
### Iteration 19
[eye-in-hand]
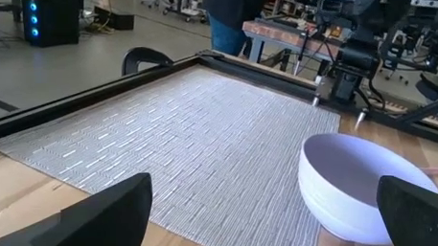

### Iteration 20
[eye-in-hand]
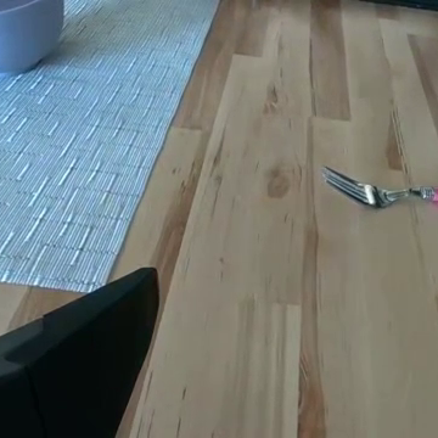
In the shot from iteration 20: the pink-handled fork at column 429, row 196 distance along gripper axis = 9.0 inches
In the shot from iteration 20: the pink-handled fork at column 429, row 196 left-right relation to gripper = Right
